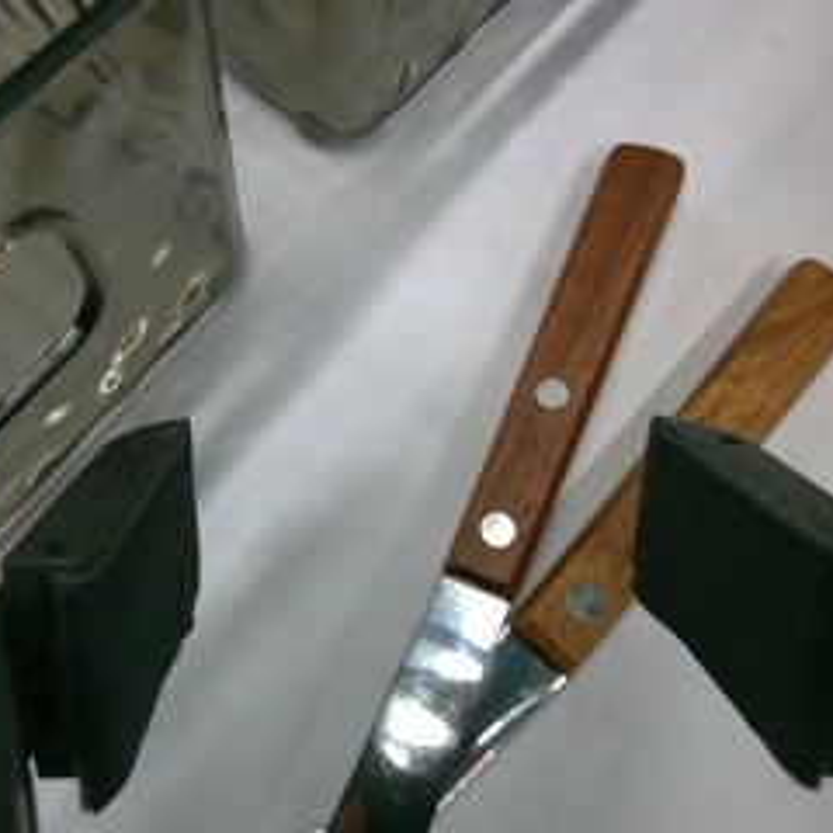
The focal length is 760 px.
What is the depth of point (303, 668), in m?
0.132
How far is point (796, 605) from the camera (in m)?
0.070
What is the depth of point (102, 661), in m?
0.067
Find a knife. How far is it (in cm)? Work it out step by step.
Location: (397, 786)
Opposite edges: (478, 483), (546, 511)
Apparent size = sqrt((546 - 478)^2 + (511 - 483)^2) = 74 px
True size: about 1.2 cm
Depth = focal length * true size / apparent size = 760 * 1.2 / 74 = 12.3 cm
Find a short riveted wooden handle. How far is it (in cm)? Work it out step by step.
Location: (629, 203)
Opposite edges: (531, 353), (599, 380)
Apparent size = sqrt((599 - 531)^2 + (380 - 353)^2) = 73 px
True size: about 1.3 cm
Depth = focal length * true size / apparent size = 760 * 1.3 / 73 = 13.5 cm
